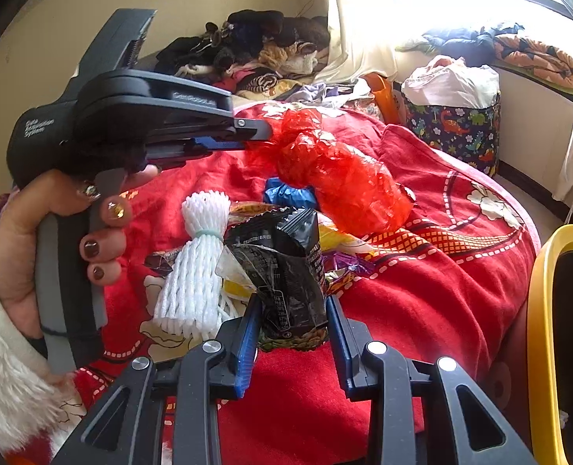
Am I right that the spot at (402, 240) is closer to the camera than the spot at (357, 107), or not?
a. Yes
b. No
a.
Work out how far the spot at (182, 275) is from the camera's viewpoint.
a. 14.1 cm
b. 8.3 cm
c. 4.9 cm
a.
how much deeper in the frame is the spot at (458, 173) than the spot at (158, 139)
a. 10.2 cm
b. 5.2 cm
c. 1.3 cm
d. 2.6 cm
a.
